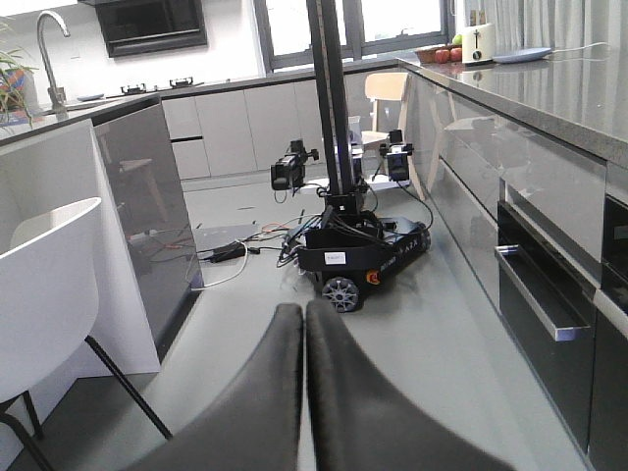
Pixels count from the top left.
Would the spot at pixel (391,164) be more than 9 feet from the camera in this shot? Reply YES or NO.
NO
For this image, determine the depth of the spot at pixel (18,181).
4.5 feet
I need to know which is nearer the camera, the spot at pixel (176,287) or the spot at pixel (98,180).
The spot at pixel (98,180)
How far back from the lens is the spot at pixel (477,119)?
4.9 feet
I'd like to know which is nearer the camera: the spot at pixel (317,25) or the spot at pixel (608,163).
The spot at pixel (608,163)
